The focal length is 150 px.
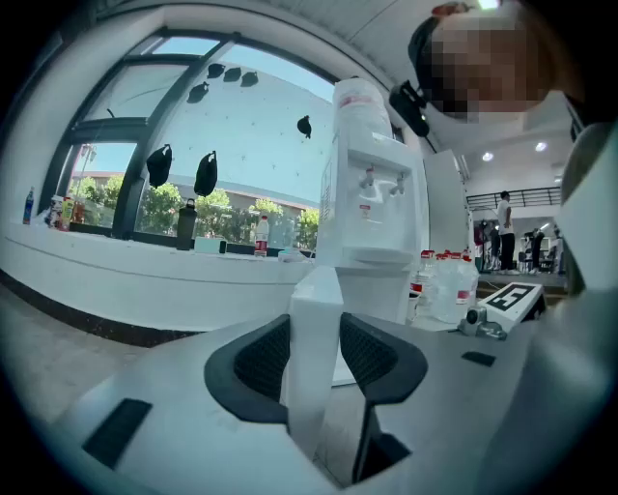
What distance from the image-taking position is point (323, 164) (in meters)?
1.114

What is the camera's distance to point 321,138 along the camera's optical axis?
1100 mm

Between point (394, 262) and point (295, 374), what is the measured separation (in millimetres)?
374

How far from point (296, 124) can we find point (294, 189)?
1.938ft

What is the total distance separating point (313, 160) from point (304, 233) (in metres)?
0.591

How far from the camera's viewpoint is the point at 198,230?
2.281ft

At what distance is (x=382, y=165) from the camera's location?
1.329ft

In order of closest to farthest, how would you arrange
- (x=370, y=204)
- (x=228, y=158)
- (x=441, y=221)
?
(x=370, y=204) → (x=228, y=158) → (x=441, y=221)

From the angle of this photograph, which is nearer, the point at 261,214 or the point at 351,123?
the point at 351,123

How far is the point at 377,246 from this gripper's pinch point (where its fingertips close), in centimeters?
35.0

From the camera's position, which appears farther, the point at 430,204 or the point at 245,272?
the point at 430,204

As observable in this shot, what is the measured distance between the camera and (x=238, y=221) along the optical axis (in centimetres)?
81.3

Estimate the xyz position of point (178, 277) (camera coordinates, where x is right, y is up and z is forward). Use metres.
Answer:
(-0.458, -0.108, 0.391)

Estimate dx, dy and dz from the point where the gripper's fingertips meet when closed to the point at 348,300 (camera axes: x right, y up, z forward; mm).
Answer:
(90, -93, 269)

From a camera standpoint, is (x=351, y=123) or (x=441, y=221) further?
(x=441, y=221)

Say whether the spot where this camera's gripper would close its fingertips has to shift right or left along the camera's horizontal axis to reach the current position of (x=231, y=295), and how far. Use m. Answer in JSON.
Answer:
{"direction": "left", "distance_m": 0.305}

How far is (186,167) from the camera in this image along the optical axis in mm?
637

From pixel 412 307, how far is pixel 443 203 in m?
1.460

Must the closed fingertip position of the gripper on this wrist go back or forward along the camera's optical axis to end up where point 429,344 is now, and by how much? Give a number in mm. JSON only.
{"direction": "back", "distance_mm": 62}

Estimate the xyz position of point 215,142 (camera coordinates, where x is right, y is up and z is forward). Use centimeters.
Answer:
(-60.8, 65.8, 70.8)

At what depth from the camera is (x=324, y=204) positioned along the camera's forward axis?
0.514 m

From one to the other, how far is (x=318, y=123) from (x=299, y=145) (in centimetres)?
36.7

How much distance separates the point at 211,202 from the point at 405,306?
104.6 cm

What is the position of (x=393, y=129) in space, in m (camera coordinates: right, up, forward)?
(1.334, 1.929, 1.825)

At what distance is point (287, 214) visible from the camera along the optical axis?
3.191 ft

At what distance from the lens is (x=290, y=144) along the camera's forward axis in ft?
3.157

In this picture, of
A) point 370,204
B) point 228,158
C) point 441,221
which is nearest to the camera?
point 370,204
